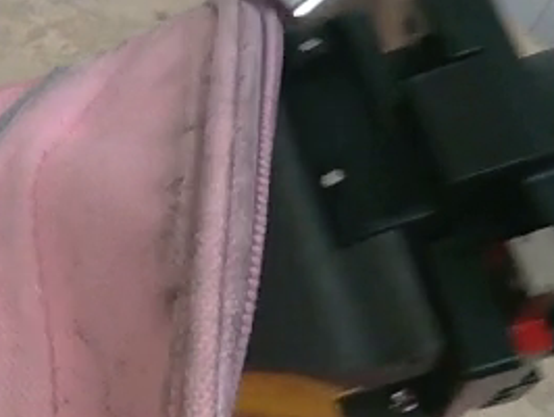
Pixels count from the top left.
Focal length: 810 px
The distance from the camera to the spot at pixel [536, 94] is 12.8 centimetres.
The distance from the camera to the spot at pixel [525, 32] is 77.7 centimetres.
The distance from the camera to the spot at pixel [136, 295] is 12.4 centimetres.
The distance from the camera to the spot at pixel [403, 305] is 12.8 centimetres.
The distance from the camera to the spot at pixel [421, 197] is 13.4 centimetres.
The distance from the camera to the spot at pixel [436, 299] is 13.8 centimetres.
